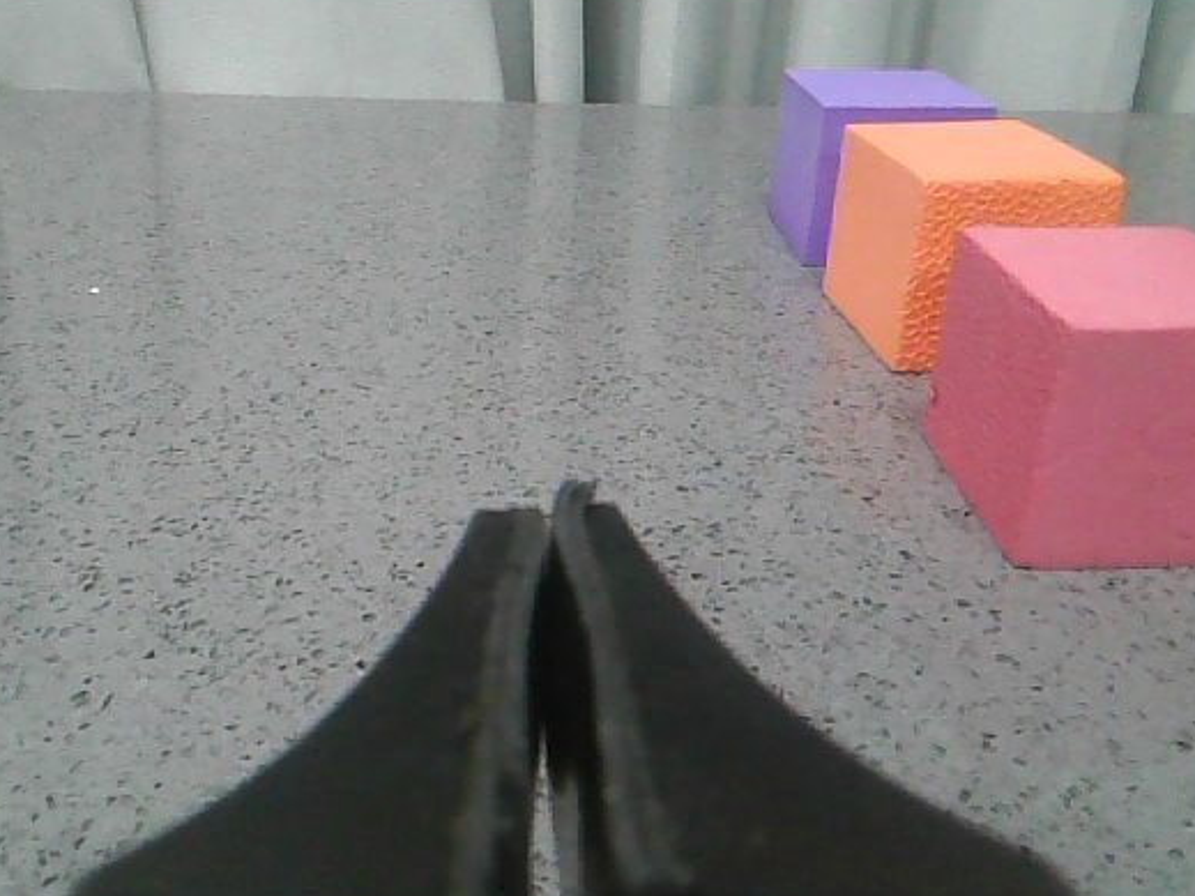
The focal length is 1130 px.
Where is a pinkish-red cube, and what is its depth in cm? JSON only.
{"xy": [1101, 418], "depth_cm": 23.5}
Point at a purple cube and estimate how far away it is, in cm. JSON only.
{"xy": [825, 100], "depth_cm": 39.7}
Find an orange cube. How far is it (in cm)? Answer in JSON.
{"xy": [917, 180], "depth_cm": 31.9}
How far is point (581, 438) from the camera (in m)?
0.298
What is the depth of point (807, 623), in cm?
23.2
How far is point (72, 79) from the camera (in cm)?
62.8
